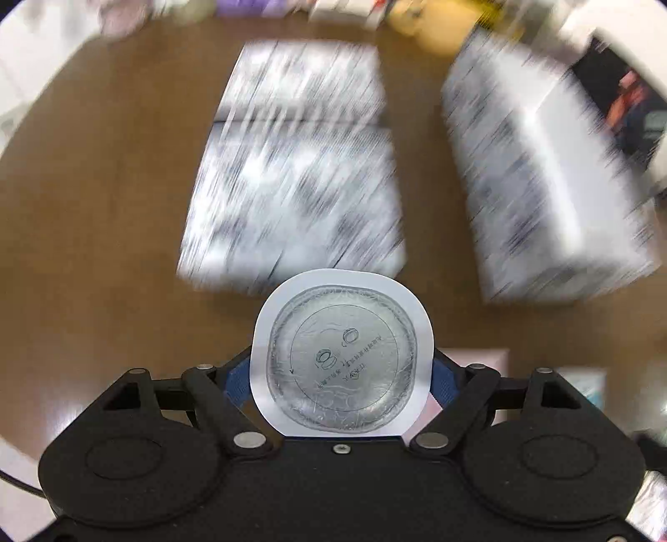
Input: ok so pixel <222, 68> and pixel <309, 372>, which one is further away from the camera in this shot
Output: Pixel <222, 68>
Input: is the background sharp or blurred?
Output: Blurred, looks like motion blur
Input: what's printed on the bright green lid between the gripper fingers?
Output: The lid there isn't green, it's silvery grey with a white rim, and it has small ring-like drawings and a line of text on it.
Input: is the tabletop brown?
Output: Yes, the tabletop is brown.
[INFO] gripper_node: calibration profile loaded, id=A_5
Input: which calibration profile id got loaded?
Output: A_5
